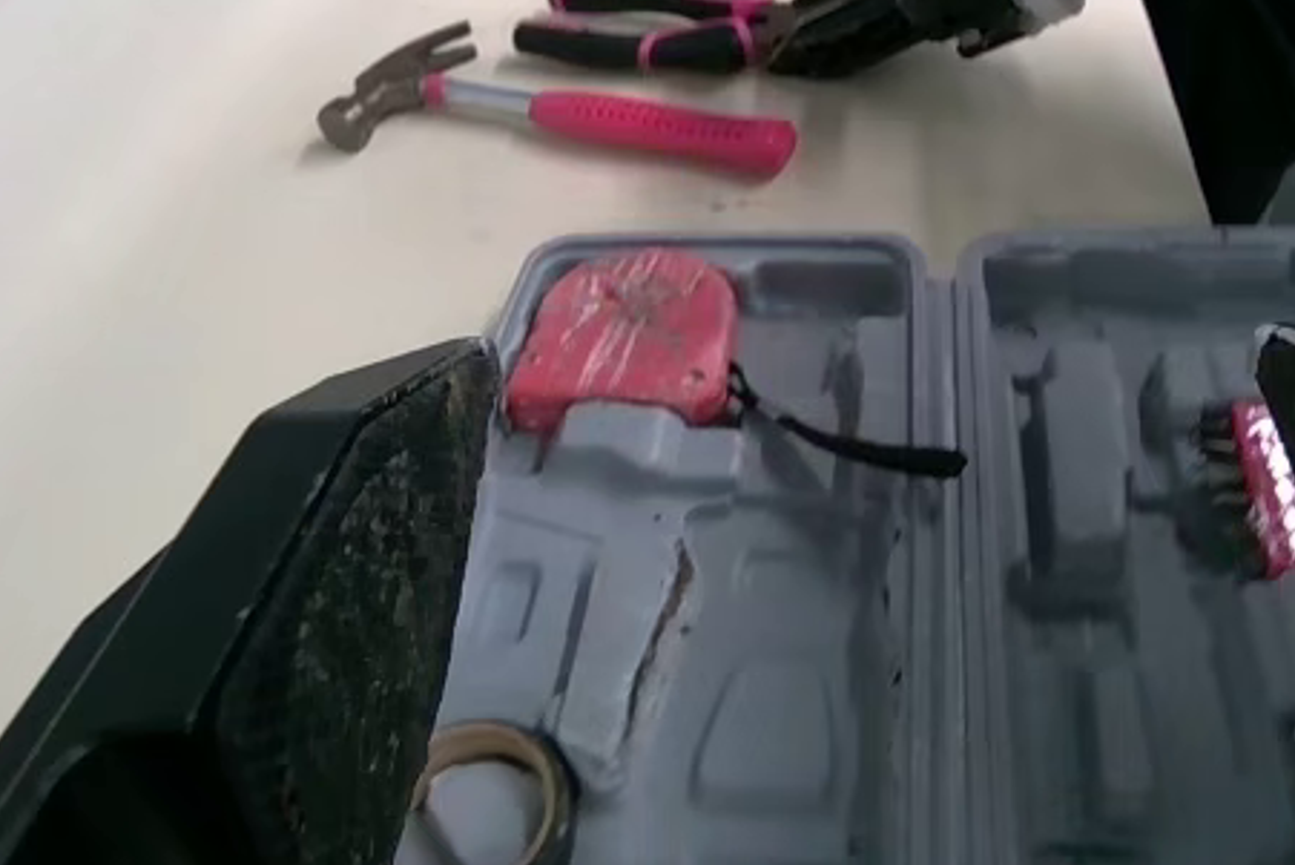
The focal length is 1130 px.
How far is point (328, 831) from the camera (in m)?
0.07
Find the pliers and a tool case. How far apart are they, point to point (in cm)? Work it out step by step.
Pliers: pixel (736, 30), depth ≈ 42.3 cm
Tool case: pixel (859, 705), depth ≈ 22.4 cm
Difference in the image plane ≈ 18.0 cm
Depth difference = 42.3 − 22.4 = 19.9 cm
Total distance = √(difference in the image plane² + depth difference²) = √(18.0² + 19.9²) = 26.8 cm
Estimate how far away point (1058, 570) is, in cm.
24.4
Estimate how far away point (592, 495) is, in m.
0.27
